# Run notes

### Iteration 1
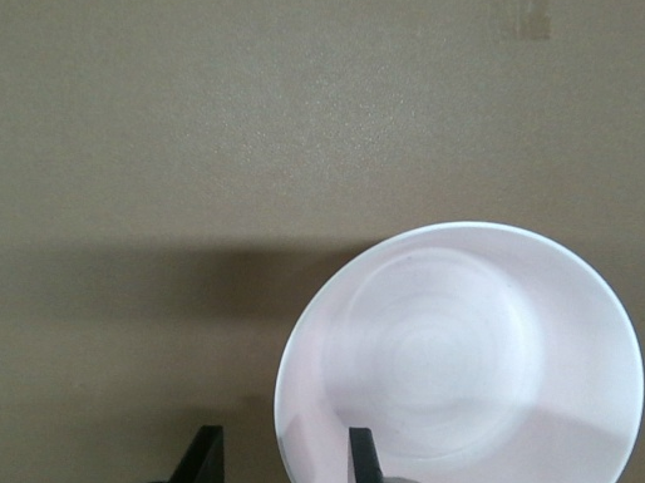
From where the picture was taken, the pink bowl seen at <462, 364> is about 19.4 cm away.
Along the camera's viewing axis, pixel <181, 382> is 19.1 cm out.

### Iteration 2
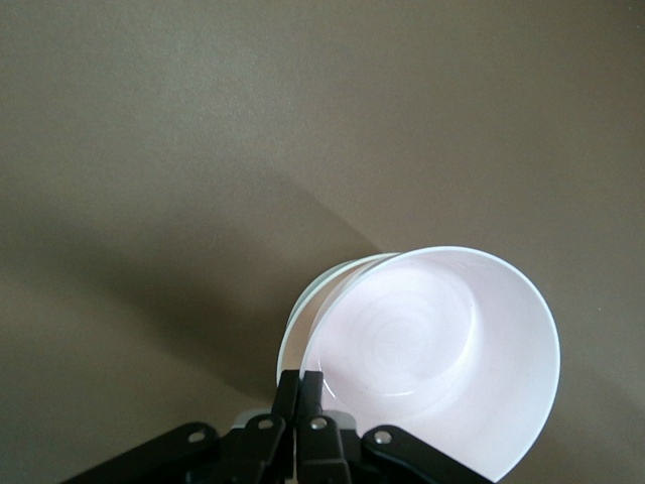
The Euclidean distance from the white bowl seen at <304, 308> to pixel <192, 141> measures 10.6 cm.
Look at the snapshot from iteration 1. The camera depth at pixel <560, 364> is 18.4 cm.
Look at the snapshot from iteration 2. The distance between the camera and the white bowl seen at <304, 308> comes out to 20.5 cm.

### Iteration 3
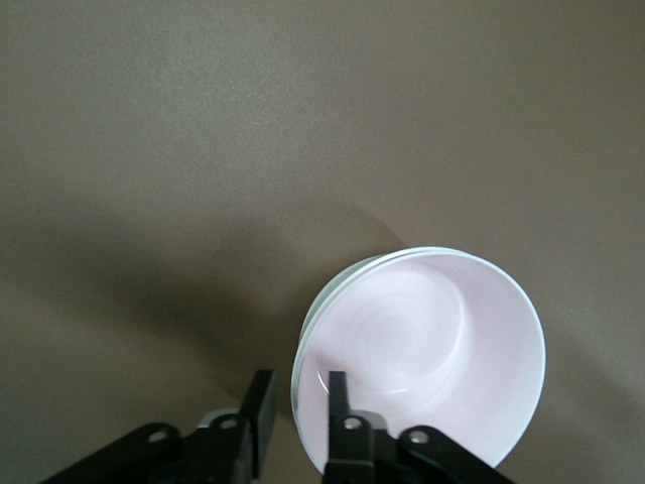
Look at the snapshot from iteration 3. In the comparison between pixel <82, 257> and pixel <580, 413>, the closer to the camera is pixel <82, 257>.

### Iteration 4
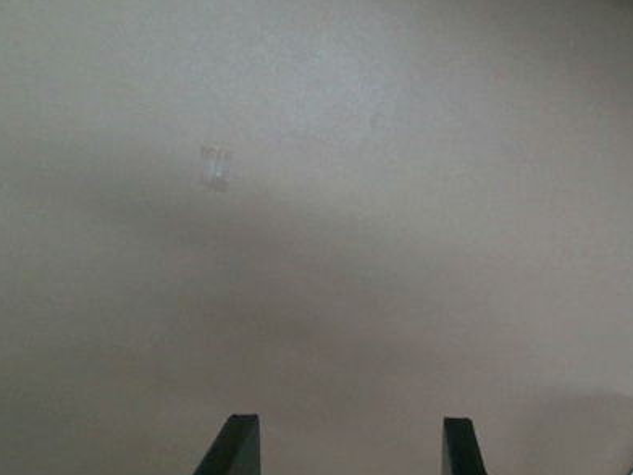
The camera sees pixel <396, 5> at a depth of 42.5 cm.
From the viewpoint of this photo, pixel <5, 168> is 43.5 cm away.
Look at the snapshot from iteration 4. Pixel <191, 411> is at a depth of 46.5 cm.

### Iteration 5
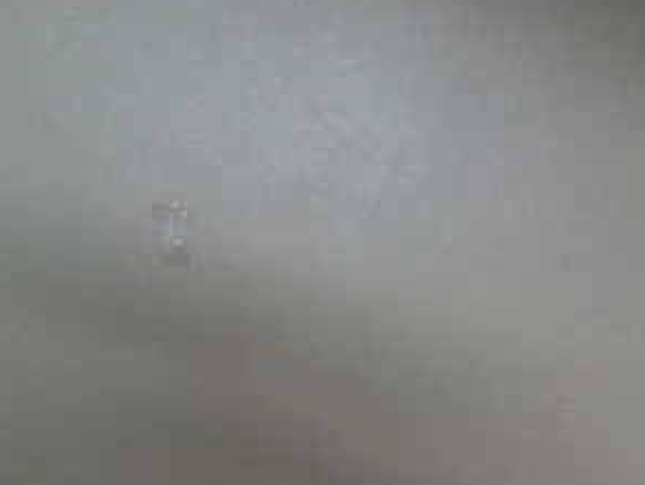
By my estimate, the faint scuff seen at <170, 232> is 42.8 cm from the camera.
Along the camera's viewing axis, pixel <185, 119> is 42.6 cm out.
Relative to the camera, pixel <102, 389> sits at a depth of 43.0 cm.
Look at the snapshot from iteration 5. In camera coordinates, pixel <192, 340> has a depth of 43.1 cm.
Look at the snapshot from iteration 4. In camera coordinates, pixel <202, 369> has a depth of 46.1 cm.
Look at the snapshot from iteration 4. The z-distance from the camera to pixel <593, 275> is 46.1 cm.
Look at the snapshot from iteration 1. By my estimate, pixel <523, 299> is 19.0 cm from the camera.
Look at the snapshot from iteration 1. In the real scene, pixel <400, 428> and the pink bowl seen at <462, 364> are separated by 3.6 cm, point to point.
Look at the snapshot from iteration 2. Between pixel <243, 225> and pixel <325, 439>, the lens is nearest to pixel <325, 439>.
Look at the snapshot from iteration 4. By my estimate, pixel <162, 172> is 43.9 cm from the camera.
